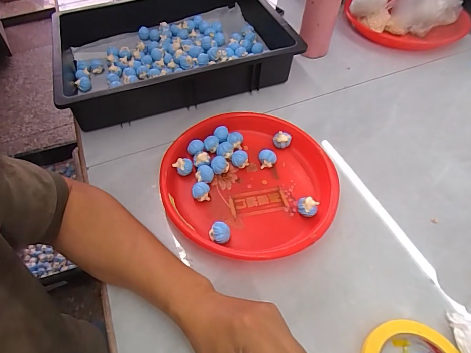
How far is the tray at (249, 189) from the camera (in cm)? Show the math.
Edge pixels: (159, 186), (340, 186)
Real span ≈ 27.8 cm
Span in pixels = 340 − 159 = 181 px
Focal length ≈ 330 px
Depth = focal length × real span / span in pixels = 330 × 27.8 / 181 = 50.7 cm
